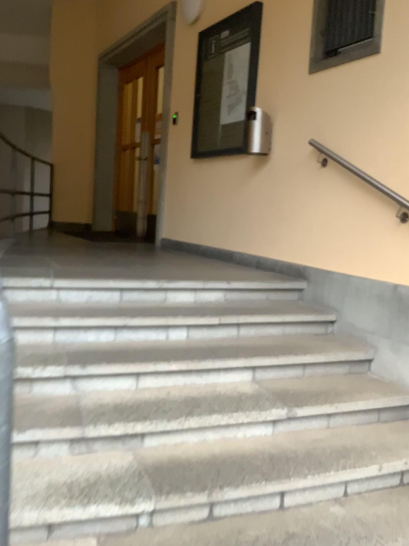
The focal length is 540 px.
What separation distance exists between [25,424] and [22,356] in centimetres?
45

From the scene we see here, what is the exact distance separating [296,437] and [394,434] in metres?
0.49

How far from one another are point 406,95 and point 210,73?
225 centimetres

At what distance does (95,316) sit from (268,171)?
178 cm

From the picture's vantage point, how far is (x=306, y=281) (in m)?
3.47

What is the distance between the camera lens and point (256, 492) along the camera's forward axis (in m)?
2.03

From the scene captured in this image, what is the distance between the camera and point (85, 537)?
1851 millimetres

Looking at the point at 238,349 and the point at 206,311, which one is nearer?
the point at 238,349

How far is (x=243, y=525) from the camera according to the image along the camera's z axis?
1996 mm

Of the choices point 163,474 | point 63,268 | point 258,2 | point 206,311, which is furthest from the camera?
point 258,2

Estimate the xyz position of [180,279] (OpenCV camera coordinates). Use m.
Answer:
(-0.14, 0.04, 3.31)

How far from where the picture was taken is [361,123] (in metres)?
3.10

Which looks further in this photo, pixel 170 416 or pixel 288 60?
pixel 288 60

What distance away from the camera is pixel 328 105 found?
132 inches

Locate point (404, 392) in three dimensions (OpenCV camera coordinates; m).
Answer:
(1.02, 0.61, 2.75)

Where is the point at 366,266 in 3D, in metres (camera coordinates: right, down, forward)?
(0.93, -0.04, 3.07)

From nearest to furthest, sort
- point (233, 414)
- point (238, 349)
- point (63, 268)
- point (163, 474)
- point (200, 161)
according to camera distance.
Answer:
point (163, 474)
point (233, 414)
point (238, 349)
point (63, 268)
point (200, 161)

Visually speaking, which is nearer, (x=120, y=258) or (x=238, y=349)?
(x=238, y=349)

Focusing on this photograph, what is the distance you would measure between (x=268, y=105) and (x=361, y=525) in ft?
9.35

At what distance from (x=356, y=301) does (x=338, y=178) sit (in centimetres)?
77

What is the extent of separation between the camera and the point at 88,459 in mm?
2114

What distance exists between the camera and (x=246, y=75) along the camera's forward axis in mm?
4214

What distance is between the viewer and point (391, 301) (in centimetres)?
288
